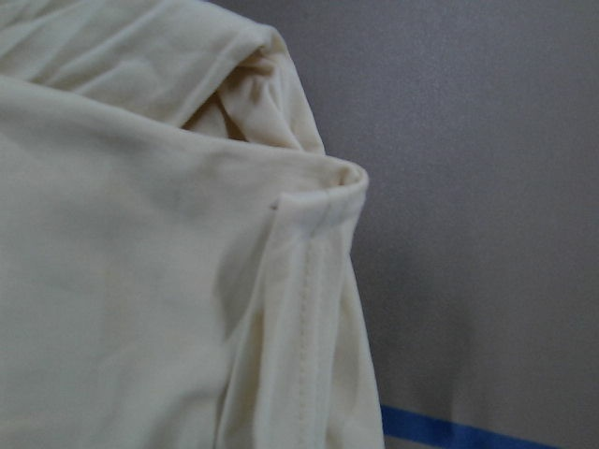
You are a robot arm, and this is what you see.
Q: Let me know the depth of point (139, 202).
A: 14.4 centimeters
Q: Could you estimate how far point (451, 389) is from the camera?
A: 16.0 centimeters
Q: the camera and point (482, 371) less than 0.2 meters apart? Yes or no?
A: yes
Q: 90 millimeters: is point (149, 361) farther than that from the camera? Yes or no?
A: yes
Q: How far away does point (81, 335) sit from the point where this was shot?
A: 14.1 centimeters
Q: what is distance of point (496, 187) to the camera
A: 17.1 centimeters
